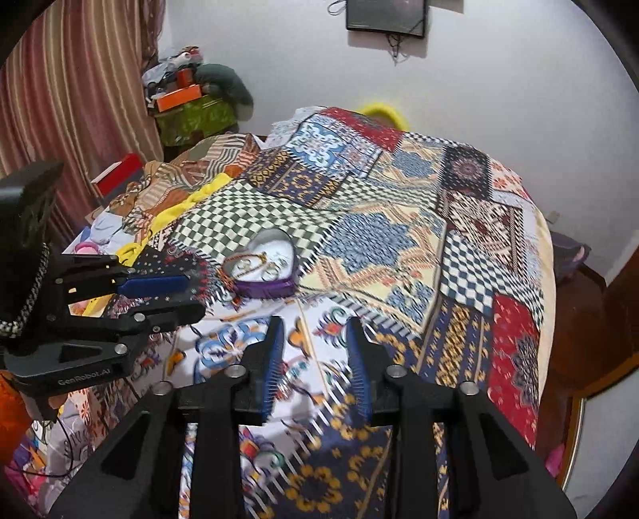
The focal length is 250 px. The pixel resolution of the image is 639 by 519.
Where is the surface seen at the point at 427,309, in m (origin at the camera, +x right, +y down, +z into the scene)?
(0.137, 0.053, 0.263)

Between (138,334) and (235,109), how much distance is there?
191.3 cm

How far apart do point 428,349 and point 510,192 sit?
20.38 inches

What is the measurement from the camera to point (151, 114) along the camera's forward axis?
1.22m

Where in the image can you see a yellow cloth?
[174, 212]

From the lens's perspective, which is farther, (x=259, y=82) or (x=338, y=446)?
(x=259, y=82)

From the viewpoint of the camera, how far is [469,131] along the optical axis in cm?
97.5

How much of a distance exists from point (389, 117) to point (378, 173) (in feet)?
2.86

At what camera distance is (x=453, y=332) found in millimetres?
249

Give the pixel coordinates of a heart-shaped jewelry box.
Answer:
[261,267]

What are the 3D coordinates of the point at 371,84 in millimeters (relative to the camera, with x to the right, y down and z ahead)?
(328, -983, 1060)

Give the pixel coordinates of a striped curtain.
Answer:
(72, 100)

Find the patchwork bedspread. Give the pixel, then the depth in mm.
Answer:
[379,239], 354 mm

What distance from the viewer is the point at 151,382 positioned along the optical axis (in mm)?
178

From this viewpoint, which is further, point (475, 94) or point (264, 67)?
point (264, 67)

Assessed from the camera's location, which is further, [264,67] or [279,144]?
[264,67]

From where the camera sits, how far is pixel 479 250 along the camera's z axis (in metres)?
0.37

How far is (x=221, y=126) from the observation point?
144.5 centimetres

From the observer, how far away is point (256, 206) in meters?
0.43

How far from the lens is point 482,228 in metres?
0.41

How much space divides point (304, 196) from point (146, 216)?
0.57 m
